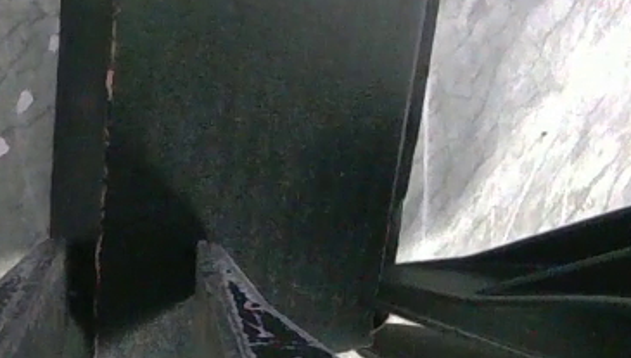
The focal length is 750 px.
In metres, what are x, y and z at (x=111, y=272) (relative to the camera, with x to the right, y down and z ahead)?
(-0.039, 0.018, 0.139)

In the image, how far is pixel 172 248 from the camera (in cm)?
14.6

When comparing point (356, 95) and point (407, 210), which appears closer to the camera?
point (356, 95)

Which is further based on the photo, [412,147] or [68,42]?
[412,147]

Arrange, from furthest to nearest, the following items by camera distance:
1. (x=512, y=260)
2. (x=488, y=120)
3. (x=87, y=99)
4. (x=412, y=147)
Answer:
1. (x=488, y=120)
2. (x=412, y=147)
3. (x=512, y=260)
4. (x=87, y=99)

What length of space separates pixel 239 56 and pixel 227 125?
1.4cm

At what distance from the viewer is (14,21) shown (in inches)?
5.37

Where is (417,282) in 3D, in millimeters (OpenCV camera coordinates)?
(24, 26, 194)

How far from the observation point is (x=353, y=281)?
18.1 cm

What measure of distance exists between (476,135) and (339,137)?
0.305 ft

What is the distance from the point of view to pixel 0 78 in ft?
0.45

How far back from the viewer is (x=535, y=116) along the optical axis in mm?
266

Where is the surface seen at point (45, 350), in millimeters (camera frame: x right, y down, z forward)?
(-42, 27, 111)

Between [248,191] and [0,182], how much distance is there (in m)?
0.05

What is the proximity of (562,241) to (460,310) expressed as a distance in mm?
38

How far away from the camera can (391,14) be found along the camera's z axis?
0.540ft

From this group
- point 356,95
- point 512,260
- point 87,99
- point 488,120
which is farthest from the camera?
point 488,120

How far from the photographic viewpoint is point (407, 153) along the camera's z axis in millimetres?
224

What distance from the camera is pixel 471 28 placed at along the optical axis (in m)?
0.23

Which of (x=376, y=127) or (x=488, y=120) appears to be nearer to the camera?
(x=376, y=127)

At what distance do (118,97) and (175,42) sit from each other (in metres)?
0.01

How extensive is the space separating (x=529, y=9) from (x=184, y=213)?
0.15m

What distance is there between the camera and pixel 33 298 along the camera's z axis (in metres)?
0.10
